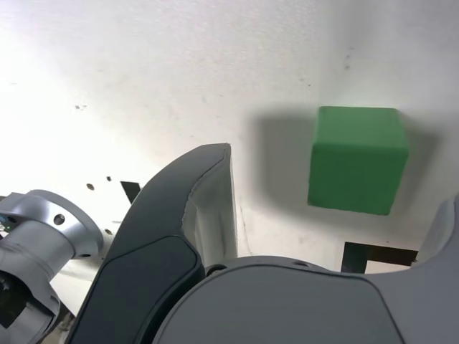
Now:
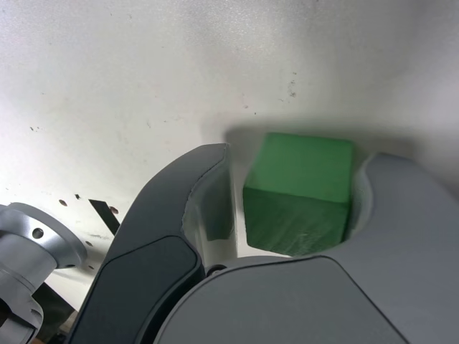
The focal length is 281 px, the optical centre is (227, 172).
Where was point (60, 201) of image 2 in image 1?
[88, 184]
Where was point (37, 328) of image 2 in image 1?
[55, 315]
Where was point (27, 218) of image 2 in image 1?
[49, 204]
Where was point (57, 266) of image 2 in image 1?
[74, 255]
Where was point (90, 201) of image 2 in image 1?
[122, 183]
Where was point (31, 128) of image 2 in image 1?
[78, 107]
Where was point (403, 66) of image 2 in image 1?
[447, 40]
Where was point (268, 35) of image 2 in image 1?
[333, 14]
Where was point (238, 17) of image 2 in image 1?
out of view
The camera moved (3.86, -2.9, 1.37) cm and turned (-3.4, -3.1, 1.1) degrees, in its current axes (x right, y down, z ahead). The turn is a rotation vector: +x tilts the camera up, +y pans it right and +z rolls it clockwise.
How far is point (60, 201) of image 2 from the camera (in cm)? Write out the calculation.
Same point in image 1: (88, 184)
Lens distortion: small
With the camera's turn undone = (88, 184) rotated by (3.4, 3.1, -1.1) degrees = (107, 170)
Shift in x = 107 - 60 = 47 px
Pixels from centre = 107 - 227 = -120 px
Depth = (focal length × move right - pixels from centre × move ahead) / shift = (281 × 3.86 - (-120) × 1.37) / 47 = (1084.66 - (-164.4)) / 47 = 1249.06 / 47 = 26.6 cm
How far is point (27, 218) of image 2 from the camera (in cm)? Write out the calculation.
Same point in image 1: (49, 204)
Lens distortion: small
With the camera's turn undone = (49, 204) rotated by (3.4, 3.1, -1.1) degrees = (71, 190)
Shift in x = 71 - 27 = 44 px
Pixels from centre = 71 - 227 = -156 px
Depth = (focal length × move right - pixels from centre × move ahead) / shift = (281 × 3.86 - (-156) × 1.37) / 44 = (1084.66 - (-213.72)) / 44 = 1298.38 / 44 = 29.5 cm
